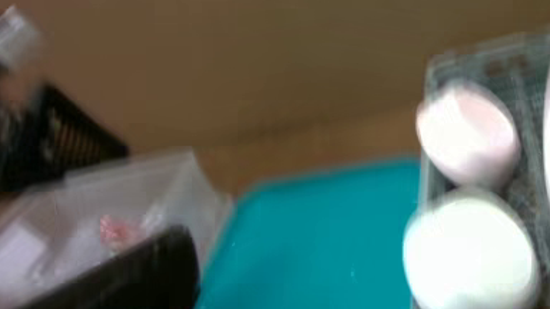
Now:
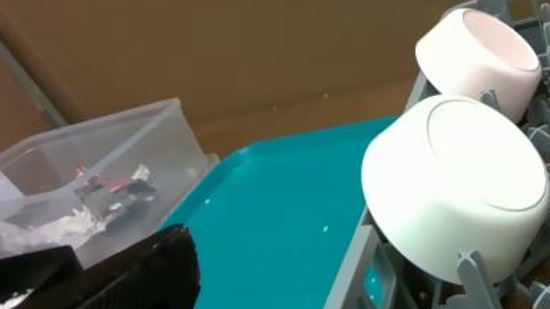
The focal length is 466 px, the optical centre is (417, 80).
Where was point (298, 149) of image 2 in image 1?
[306, 189]
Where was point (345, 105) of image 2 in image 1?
[338, 137]
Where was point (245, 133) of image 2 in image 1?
[246, 166]
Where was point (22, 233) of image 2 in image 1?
hidden
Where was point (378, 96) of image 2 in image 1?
[368, 129]
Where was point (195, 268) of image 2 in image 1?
on the gripper
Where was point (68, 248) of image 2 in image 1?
hidden
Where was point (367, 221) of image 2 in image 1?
out of view
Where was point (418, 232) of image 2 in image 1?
out of view
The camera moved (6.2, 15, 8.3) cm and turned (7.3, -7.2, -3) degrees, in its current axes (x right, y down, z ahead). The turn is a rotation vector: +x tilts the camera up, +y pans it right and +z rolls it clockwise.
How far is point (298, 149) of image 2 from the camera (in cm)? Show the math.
Match in image 1: (306, 189)
Lens distortion: small
Corrected for the turn = (306, 189) rotated by (-7.3, 7.2, 3) degrees = (356, 246)
Parallax in y = 246 - 149 = 97 px
Pixels from centre = 246 - 80 = 166 px
Depth = (focal length × move down - pixels from centre × move ahead) / parallax = (466 × 15 - 166 × 8.3) / 97 = (6990 - 1377.8) / 97 = 5612.2 / 97 = 57.9 cm
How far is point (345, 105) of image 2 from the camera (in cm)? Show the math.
Match in image 1: (338, 137)
Lens distortion: small
Corrected for the turn = (338, 137) rotated by (-7.3, 7.2, 3) degrees = (392, 195)
Parallax in y = 195 - 105 = 90 px
Pixels from centre = 195 - 80 = 115 px
Depth = (focal length × move down - pixels from centre × move ahead) / parallax = (466 × 15 - 115 × 8.3) / 90 = (6990 - 954.5) / 90 = 6035.5 / 90 = 67.1 cm
